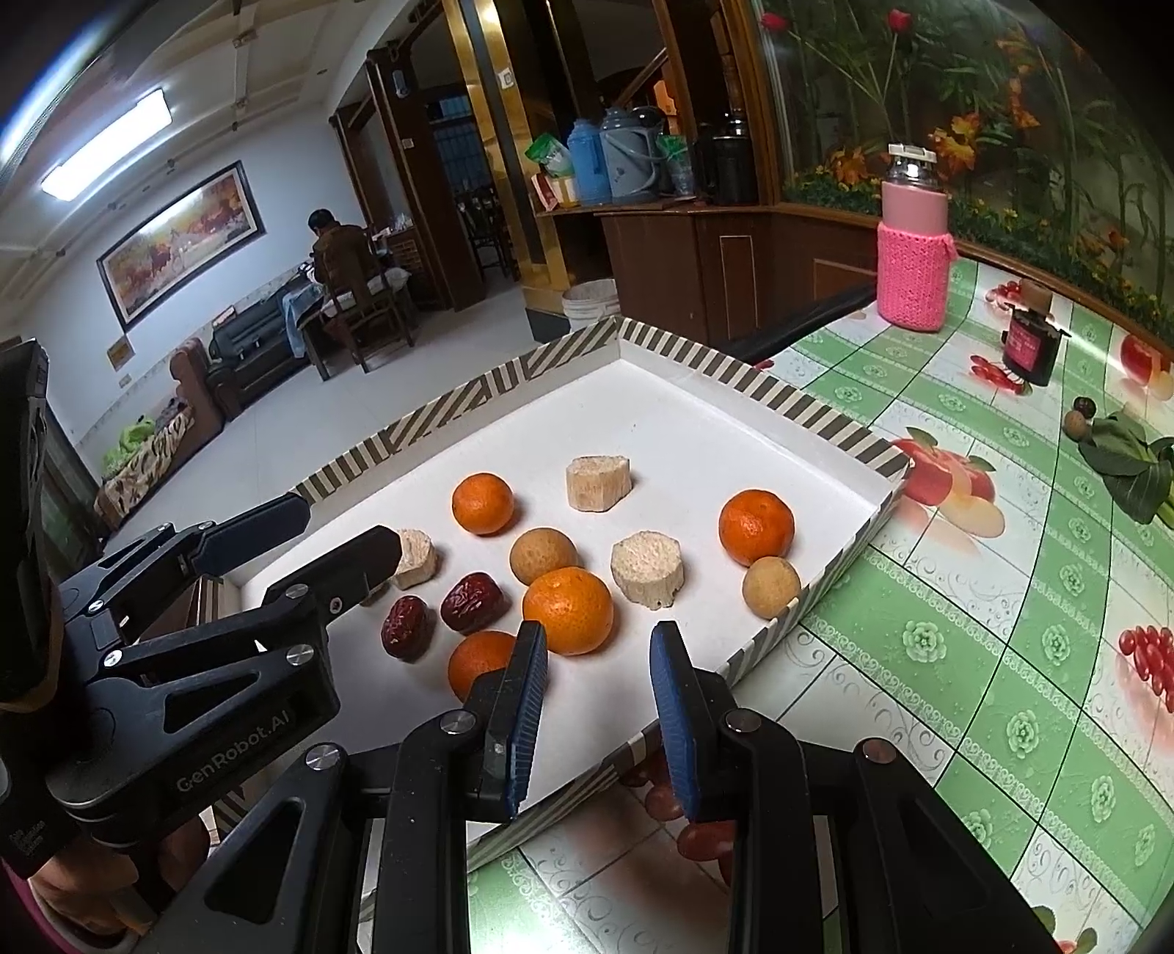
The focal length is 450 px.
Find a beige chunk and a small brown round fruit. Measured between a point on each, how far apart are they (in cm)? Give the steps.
Beige chunk: at (646, 561), depth ≈ 17.7 cm
Small brown round fruit: at (540, 551), depth ≈ 18.3 cm
Gap in the image plane ≈ 4.2 cm
Depth gap = 18.3 − 17.7 = 0.6 cm
Straight-line distance = √(gap in the image plane² + depth gap²) = √(4.2² + 0.6²) = 4.2 cm
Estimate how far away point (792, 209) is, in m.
0.970
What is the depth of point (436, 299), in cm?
329.1
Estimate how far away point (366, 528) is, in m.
0.245
